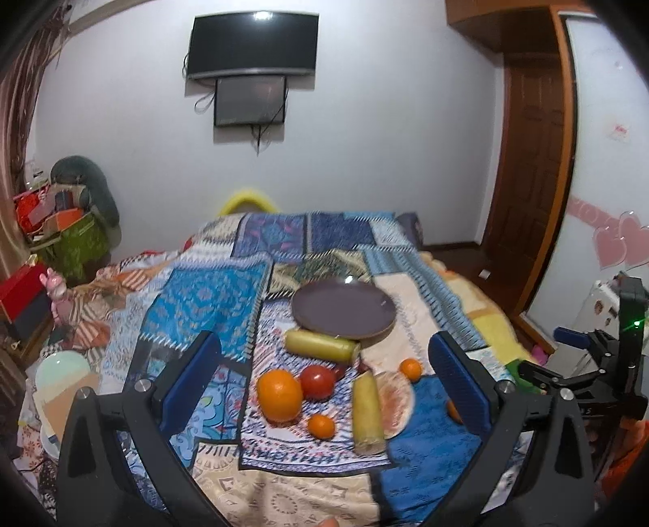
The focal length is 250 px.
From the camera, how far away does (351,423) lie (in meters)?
0.257

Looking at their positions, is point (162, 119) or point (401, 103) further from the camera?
point (401, 103)

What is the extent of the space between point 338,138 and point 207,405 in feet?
4.903

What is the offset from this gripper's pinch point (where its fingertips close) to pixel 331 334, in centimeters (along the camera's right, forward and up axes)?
(0.9, 23.9, -7.6)

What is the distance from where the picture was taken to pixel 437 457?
7.96 inches

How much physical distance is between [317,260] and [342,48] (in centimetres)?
138.3

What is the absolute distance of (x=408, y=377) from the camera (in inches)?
12.17

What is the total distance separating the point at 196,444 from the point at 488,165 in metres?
2.544

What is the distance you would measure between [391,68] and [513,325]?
5.941 ft

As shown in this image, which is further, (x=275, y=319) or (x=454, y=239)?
(x=454, y=239)

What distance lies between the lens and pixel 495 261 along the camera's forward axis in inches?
75.97

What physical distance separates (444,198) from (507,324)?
1.611m

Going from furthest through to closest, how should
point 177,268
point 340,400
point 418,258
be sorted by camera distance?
point 418,258, point 177,268, point 340,400

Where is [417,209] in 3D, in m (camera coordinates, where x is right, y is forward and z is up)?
(0.708, 1.809, 0.397)

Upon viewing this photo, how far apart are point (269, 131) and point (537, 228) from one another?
2079mm

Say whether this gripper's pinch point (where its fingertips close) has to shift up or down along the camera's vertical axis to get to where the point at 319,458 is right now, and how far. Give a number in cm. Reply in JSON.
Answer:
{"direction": "down", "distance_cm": 18.1}

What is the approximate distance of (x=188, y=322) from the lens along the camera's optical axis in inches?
14.43

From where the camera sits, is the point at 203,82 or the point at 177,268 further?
the point at 203,82

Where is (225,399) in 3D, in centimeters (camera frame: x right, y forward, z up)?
(-12.8, 26.6, -17.8)

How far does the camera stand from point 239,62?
955 mm

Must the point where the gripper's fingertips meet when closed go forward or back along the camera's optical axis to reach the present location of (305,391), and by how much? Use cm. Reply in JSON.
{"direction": "forward", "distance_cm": 15.2}

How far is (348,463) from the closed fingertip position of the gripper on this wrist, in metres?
0.198

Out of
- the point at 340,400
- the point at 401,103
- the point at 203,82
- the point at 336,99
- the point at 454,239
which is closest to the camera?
the point at 340,400

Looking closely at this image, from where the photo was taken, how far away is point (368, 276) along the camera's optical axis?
587 mm

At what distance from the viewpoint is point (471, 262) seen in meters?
1.950

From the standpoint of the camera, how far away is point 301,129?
4.308 ft

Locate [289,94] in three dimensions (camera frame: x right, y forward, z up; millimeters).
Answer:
(-205, 1189, 956)
